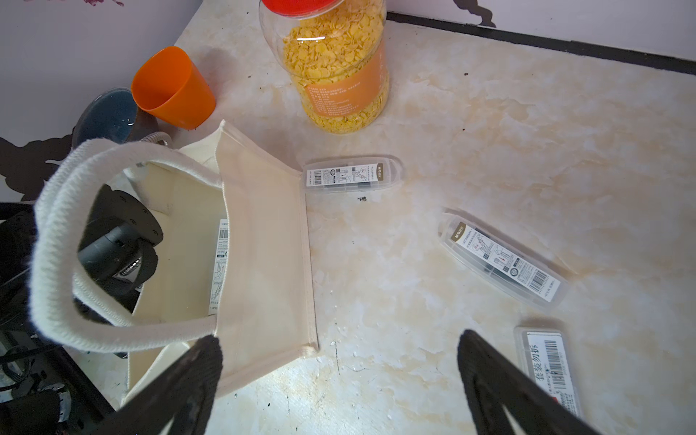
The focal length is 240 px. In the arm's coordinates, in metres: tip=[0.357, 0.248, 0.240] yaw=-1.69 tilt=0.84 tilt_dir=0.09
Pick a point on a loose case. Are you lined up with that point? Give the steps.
Loose case: pixel (352, 175)
Spot straight below the gripper: (381, 320)
Offset right in the image ≈ -0.030 m
Offset up in the image ≈ 0.177 m
Image right, in the arm's axes = (cos(yaw), sin(yaw)) = (cos(-1.69), sin(-1.69)) = (-0.119, -0.993)
Image up, in the arm's axes = (-sin(yaw), cos(yaw)) = (0.993, -0.119)
Move = offset right · image right + offset up · image up = -0.030 · (-0.119, -0.993) + 0.177 · (0.993, -0.119) = (0.179, 0.009) m
Target = tip + move = (0.357, 0.248) + (0.179, 0.009) = (0.536, 0.257) m
Distance to move = √(0.179² + 0.009²) = 0.179 m
Lined up (within 0.02 m)? 0.179 ≥ 0.02, so no
